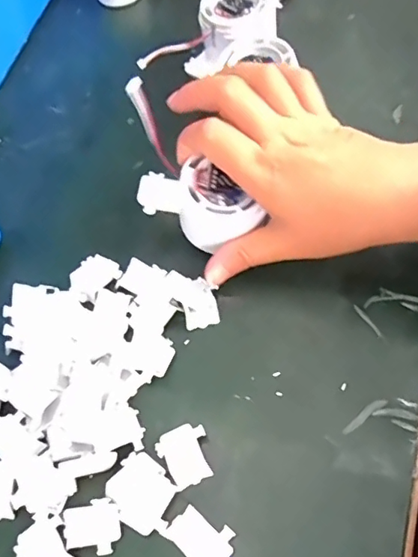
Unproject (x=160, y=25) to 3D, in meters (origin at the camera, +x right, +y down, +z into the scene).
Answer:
(-0.046, -0.237, 0.525)

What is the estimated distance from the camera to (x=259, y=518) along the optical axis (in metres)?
0.270

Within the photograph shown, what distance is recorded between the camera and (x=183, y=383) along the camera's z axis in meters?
0.320

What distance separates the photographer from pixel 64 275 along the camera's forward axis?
37.1 centimetres

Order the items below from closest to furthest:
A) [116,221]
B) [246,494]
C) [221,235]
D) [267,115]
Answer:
[246,494]
[267,115]
[221,235]
[116,221]

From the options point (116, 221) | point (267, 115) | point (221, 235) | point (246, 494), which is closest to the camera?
point (246, 494)

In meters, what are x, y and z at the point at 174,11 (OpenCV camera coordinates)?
(-0.032, -0.250, 0.527)

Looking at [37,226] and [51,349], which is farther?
[37,226]

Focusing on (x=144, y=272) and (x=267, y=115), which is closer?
(x=267, y=115)

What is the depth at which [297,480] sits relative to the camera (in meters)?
0.278

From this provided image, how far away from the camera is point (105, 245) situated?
37.8 cm

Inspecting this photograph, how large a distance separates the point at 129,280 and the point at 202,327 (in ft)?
0.203

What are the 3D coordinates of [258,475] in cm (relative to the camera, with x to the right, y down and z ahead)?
(2.8, 11.3, 28.3)

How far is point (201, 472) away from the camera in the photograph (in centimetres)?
28.7

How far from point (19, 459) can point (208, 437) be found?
11.5 centimetres

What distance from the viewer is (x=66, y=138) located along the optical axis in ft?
1.428

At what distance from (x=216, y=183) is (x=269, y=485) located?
185 millimetres

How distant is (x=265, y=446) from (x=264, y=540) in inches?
2.02

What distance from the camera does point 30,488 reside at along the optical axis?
0.949 feet

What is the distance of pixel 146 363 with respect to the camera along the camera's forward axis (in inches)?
12.62

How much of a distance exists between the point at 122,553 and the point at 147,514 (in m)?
0.024

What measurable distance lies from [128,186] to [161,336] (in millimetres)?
128

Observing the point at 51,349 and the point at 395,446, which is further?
the point at 51,349
